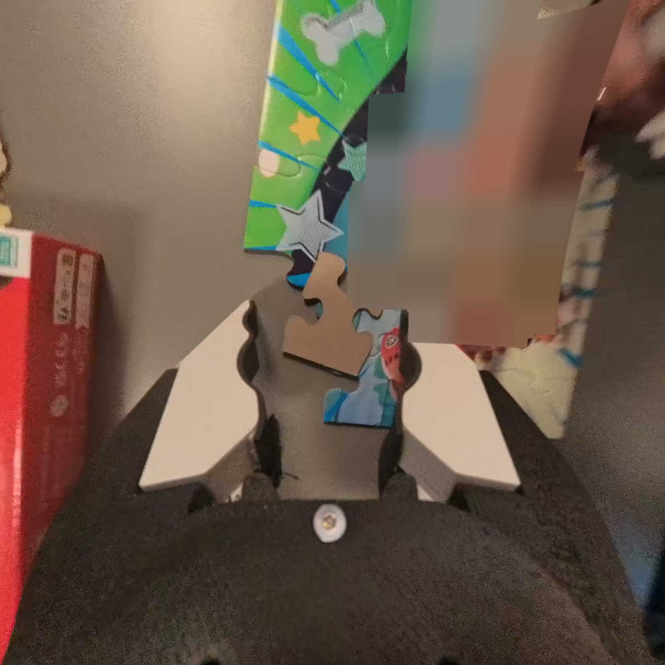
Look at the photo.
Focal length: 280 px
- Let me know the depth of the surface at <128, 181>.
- The distance from the camera to the surface at <128, 181> is 13.4 cm.
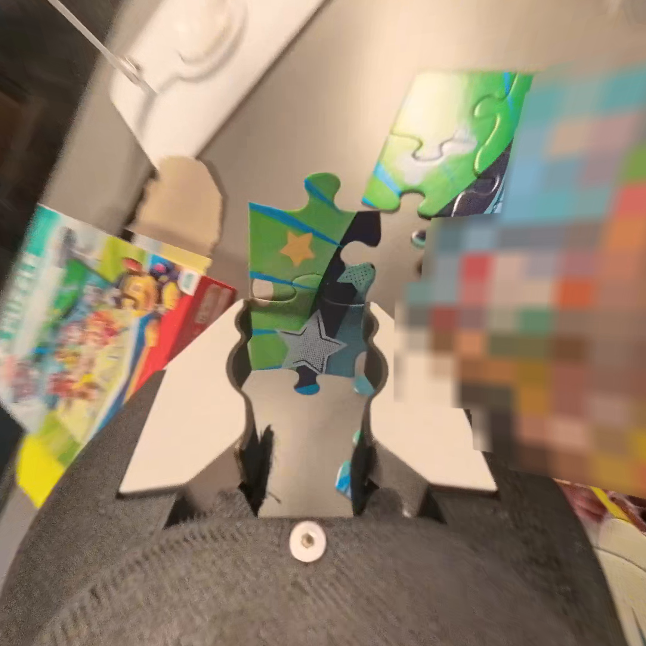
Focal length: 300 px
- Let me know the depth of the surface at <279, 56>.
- The distance from the camera to the surface at <279, 56> is 24.9 cm.
